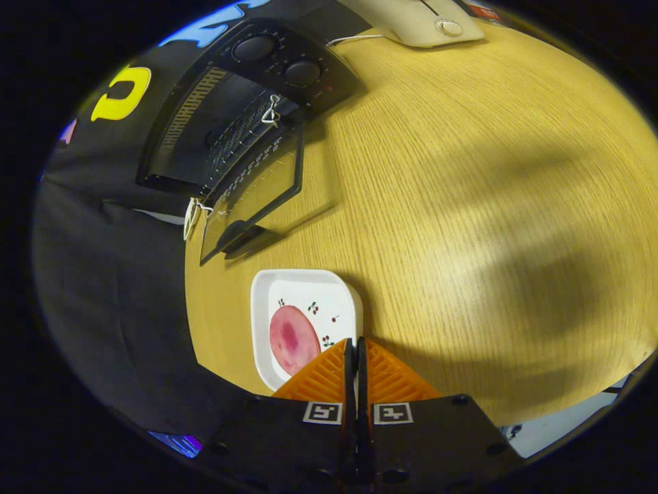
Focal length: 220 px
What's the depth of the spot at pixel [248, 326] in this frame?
27.1 centimeters

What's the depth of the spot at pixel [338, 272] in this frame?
17.8 centimeters

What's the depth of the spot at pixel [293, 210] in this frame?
23.2 centimeters

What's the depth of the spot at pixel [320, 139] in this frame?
22.0 centimeters

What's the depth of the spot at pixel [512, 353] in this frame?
7.9 centimeters

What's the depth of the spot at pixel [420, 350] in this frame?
12.1 centimeters

